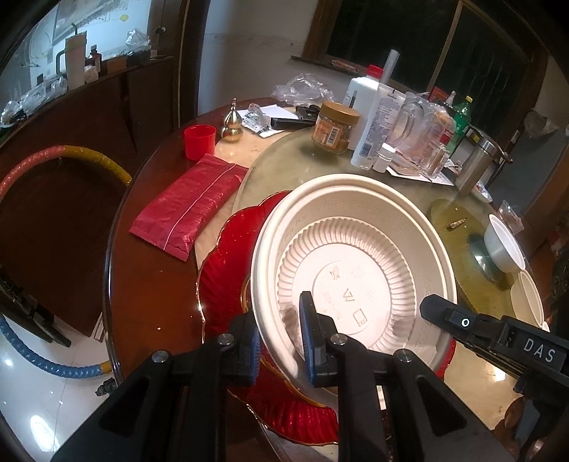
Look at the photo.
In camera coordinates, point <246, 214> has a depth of 15.7 centimetres.
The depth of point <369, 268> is 16.0 centimetres.
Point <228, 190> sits 26.9 centimetres from the camera.
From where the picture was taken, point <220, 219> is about 25.0 centimetres away.
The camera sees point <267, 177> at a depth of 31.5 centimetres.
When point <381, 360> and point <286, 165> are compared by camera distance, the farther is point <286, 165>.
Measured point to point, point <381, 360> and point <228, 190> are 25.1 centimetres apart.
